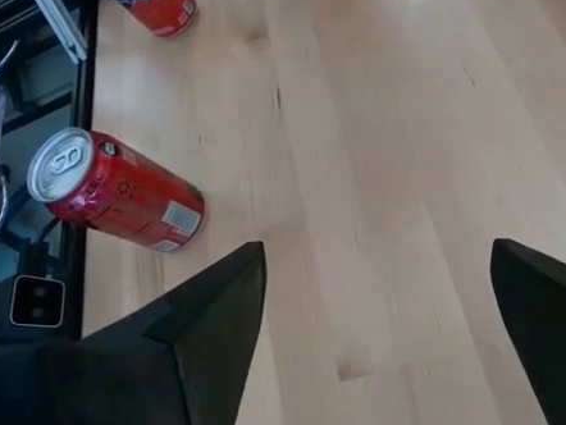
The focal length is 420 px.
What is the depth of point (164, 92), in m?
0.451
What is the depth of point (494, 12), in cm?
35.2
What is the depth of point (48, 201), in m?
0.267
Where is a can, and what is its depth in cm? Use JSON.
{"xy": [105, 190], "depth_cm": 27.4}
